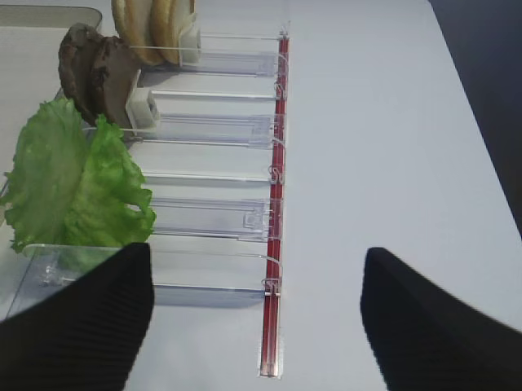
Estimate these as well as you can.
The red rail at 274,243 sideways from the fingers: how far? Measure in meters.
Right by 0.011 m
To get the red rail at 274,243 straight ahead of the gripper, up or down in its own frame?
Down
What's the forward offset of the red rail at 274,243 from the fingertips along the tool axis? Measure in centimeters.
18.0 cm
